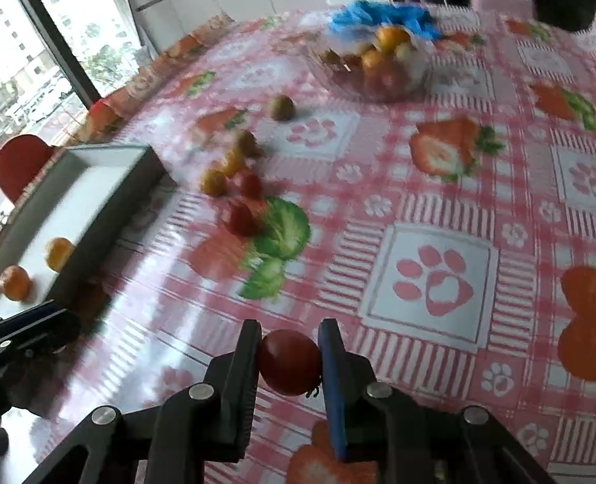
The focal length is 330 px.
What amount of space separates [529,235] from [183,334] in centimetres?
23.7

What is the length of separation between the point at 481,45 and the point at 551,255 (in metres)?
0.333

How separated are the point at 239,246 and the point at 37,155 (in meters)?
1.437

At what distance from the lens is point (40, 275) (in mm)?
273

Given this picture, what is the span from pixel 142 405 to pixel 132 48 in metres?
2.073

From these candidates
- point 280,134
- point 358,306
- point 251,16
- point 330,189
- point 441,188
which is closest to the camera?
point 358,306

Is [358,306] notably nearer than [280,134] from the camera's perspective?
Yes

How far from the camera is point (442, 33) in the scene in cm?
36.4

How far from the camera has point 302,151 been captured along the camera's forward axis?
0.271 m

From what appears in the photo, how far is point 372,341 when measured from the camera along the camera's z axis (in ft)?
0.542

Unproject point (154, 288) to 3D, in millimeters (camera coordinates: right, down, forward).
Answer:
(-108, 35, 226)

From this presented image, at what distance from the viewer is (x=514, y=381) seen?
5.09 inches

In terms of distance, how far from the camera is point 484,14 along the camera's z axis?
391 mm

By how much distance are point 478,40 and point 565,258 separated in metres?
0.355

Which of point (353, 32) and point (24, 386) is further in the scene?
point (353, 32)

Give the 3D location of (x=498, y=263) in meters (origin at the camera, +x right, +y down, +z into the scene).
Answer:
(0.122, 0.012, 0.169)

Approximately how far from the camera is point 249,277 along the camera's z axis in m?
0.210

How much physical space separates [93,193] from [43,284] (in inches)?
4.93

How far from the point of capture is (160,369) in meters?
0.185

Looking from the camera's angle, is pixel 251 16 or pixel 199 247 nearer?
pixel 199 247

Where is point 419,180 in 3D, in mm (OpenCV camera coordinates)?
(88, -44, 220)

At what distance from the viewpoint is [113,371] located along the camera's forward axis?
0.192 m

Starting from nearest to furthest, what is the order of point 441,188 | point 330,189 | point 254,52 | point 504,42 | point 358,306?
point 358,306
point 441,188
point 330,189
point 504,42
point 254,52
